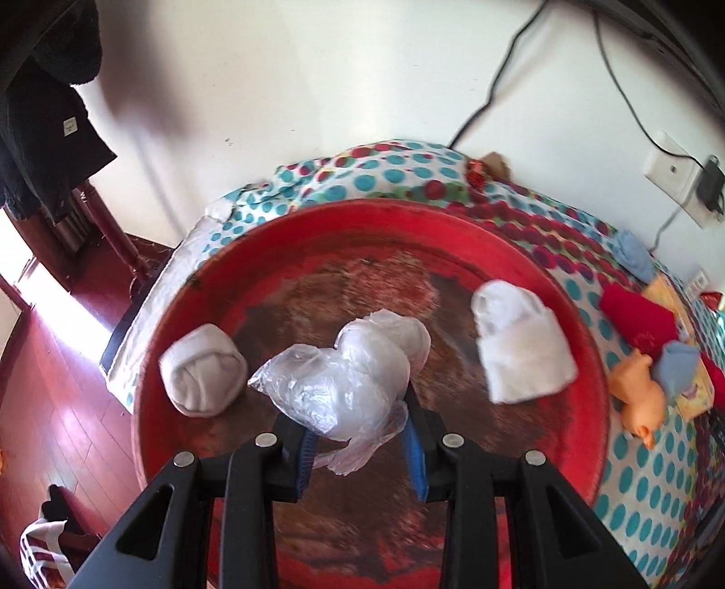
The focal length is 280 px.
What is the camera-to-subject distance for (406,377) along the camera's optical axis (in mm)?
110

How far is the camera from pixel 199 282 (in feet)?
0.619

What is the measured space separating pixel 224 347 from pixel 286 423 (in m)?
0.097

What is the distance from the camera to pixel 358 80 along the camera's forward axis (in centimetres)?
29.5

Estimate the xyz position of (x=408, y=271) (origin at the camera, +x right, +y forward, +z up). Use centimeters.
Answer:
(4.3, 23.4, 3.5)

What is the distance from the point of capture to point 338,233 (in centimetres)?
24.4

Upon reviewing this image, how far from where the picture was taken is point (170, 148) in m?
0.522

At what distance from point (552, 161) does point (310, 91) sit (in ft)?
1.236

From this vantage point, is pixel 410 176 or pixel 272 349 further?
pixel 410 176

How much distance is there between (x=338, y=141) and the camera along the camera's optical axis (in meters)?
0.398

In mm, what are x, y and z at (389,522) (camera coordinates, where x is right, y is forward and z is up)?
(19, 131, -125)

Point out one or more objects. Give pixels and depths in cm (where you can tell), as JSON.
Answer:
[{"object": "crumpled clear plastic bag", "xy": [345, 381]}, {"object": "red tray", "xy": [453, 236], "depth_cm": 22.8}]

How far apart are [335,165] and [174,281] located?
0.357 metres

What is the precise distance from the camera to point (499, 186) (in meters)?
0.311

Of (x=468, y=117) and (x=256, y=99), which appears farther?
(x=256, y=99)

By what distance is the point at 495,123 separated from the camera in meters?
0.275

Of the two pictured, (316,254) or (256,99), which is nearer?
(316,254)

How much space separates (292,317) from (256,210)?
37.6 centimetres
